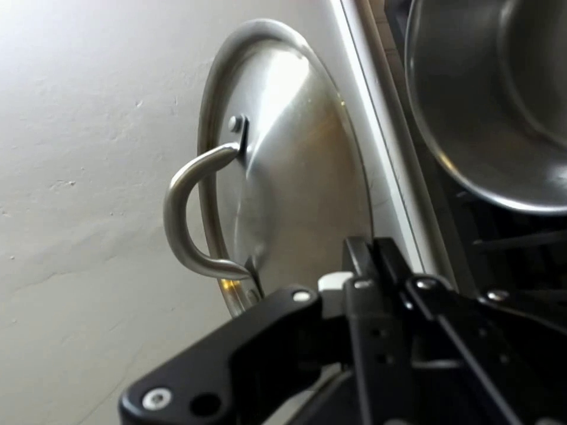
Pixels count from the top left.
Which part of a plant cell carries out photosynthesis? The chloroplast
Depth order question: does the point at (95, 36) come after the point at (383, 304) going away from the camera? Yes.
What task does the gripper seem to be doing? Handling a pot lid beside a stove
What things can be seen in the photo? Metal lid, metal pot, black gripper, stove, pale wall
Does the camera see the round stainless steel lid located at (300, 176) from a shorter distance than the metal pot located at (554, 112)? Yes.
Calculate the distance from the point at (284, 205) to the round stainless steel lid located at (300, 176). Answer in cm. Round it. 2 centimetres.
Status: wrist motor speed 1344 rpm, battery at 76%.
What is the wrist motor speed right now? The wrist motor speed is 1344 rpm.
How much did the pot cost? Can't tell from the photo
